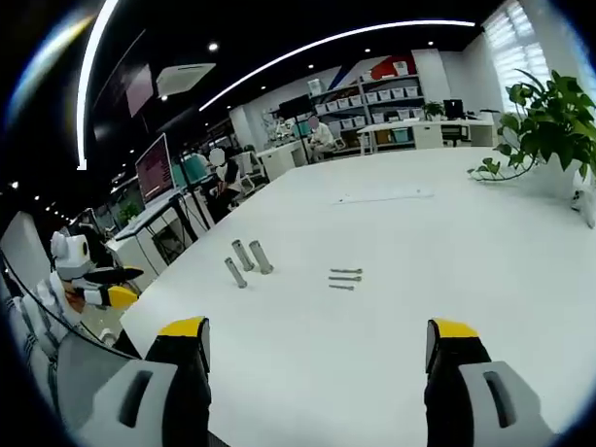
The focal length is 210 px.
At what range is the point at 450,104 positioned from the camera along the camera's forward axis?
7.435ft

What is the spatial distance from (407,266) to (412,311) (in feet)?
0.278

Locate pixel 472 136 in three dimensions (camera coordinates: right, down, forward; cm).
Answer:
(286.3, -150.4, 227.2)

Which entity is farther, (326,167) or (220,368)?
(326,167)

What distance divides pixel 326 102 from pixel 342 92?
1.706ft

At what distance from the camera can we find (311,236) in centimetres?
44.5

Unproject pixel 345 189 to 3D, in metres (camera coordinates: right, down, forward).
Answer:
(0.151, -0.108, 0.638)

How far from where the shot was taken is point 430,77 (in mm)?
3207

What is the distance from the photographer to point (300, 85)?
4858mm

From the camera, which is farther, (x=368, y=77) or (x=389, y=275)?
(x=368, y=77)

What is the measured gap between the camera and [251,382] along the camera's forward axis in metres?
0.186

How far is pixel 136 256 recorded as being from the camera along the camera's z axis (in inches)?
59.19

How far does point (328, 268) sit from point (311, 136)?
4057 mm

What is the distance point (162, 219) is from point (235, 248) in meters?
1.791

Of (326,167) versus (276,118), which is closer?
(326,167)

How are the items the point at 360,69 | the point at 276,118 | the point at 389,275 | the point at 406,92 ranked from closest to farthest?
the point at 389,275 < the point at 406,92 < the point at 360,69 < the point at 276,118

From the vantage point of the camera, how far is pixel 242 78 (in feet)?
12.548

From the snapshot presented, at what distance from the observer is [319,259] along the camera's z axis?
36.6cm

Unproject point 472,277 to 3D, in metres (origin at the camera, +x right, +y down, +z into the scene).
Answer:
(0.242, 0.073, 0.203)

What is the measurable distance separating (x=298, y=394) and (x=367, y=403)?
73 millimetres

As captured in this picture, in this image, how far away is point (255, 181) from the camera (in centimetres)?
367.2

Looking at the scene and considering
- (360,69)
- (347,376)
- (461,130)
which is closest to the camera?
(347,376)

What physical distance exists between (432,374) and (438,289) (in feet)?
0.584
